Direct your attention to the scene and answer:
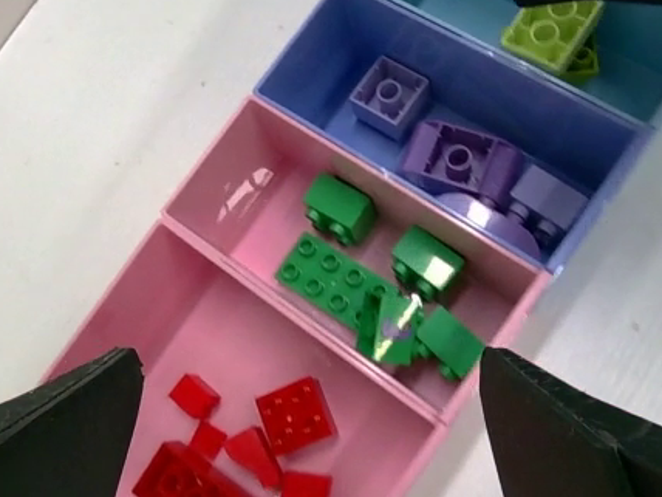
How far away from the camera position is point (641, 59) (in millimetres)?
331

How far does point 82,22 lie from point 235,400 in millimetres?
294

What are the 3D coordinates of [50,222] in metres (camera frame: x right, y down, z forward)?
(-0.184, -0.017, 0.396)

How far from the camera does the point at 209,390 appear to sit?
0.322m

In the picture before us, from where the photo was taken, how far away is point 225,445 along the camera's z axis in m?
0.305

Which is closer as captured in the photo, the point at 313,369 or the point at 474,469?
the point at 474,469

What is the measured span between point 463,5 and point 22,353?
0.343 metres

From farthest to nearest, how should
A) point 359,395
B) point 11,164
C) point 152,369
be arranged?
1. point 11,164
2. point 152,369
3. point 359,395

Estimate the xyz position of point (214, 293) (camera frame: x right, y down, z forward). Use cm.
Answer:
(-6.8, 2.6, 34.9)

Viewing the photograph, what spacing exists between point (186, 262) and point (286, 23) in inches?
6.90

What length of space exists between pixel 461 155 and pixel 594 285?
0.096 metres

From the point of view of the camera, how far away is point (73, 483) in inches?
4.24

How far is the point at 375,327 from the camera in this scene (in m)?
0.301

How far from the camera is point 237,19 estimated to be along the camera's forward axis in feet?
1.342

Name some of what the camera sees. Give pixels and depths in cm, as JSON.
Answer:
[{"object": "wide pink bin", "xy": [232, 333], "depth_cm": 34.0}, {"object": "purple-blue bin", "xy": [495, 93], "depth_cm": 30.3}]

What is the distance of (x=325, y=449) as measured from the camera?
311 mm

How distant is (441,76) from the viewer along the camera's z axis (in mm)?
323

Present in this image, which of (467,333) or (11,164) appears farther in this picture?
(11,164)
